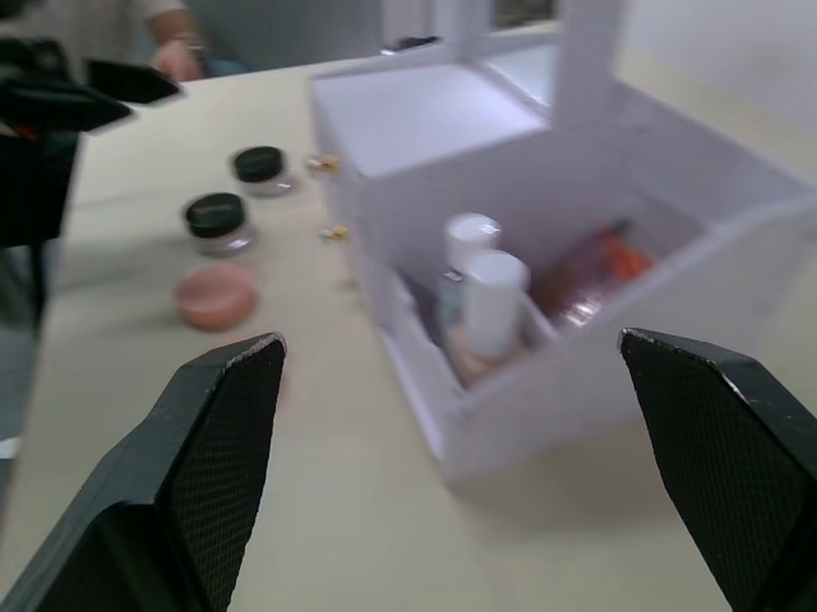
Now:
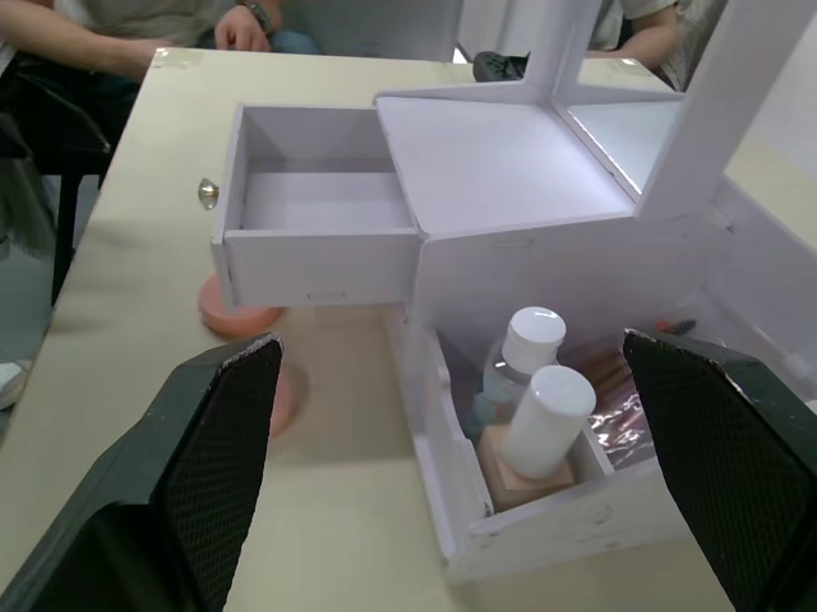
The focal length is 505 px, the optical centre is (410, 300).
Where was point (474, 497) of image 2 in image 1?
[446, 387]
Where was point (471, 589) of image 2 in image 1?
[466, 482]
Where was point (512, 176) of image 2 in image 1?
[438, 120]
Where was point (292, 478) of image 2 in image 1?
[291, 423]
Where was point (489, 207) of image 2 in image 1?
[419, 146]
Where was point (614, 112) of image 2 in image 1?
[527, 55]
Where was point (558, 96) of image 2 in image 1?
[472, 49]
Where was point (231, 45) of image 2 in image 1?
[170, 78]
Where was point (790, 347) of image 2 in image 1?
[705, 218]
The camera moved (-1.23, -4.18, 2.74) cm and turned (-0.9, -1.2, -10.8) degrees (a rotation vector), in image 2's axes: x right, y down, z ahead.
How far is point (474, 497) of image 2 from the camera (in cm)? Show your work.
In image 1: (446, 387)
Lens distortion: small
Without the rotation = (446, 387) rotated by (0.9, 1.2, 10.8) degrees = (440, 385)
Disparity in y = 385 - 497 = -112 px
Pixels from centre = 385 - 300 = 85 px
Depth = (focal length * move down - pixels from centre * move ahead) / disparity = (505 * (-4.18) - 85 * 2.74) / (-112) = (-2110.9 - 232.9) / (-112) = -2343.8 / (-112) = 20.9 cm
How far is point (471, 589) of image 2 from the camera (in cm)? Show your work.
In image 1: (466, 482)
Lens distortion: small
Without the rotation = (466, 482) rotated by (0.9, 1.2, 10.8) degrees = (442, 482)
Disparity in y = 482 - 589 = -107 px
Pixels from centre = 482 - 300 = 182 px
Depth = (focal length * move down - pixels from centre * move ahead) / disparity = (505 * (-4.18) - 182 * 2.74) / (-107) = (-2110.9 - 498.68) / (-107) = -2609.58 / (-107) = 24.4 cm
